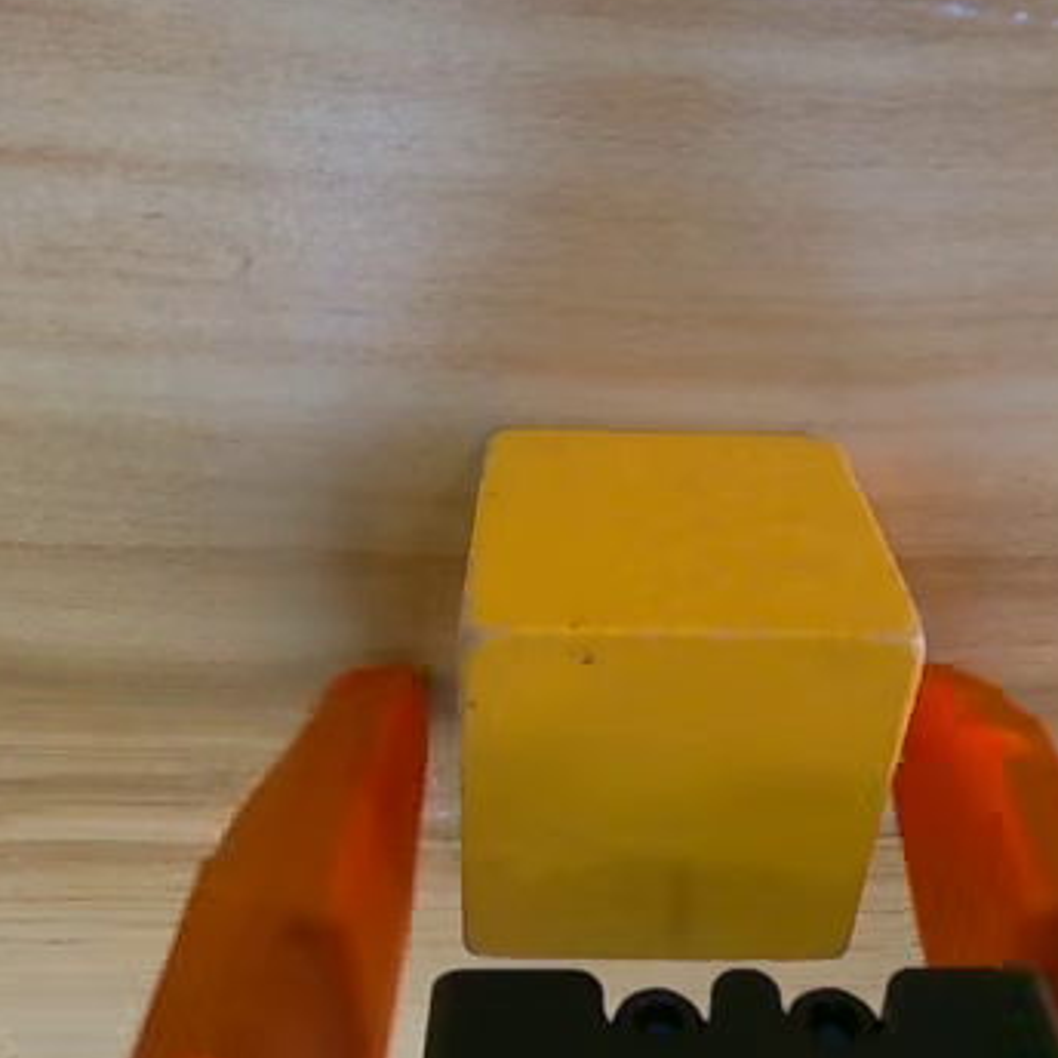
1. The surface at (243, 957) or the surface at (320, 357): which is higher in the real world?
surface at (243, 957)
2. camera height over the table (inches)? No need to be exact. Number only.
5
